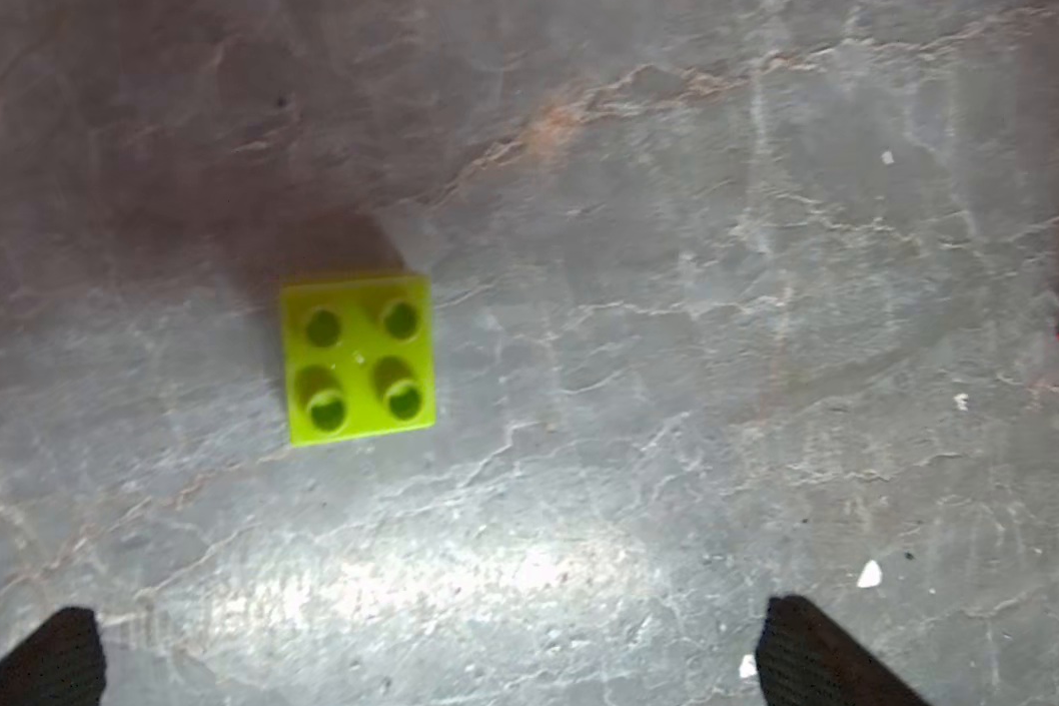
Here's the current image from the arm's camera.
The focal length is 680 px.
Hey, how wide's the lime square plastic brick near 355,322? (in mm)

31

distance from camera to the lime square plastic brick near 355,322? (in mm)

140

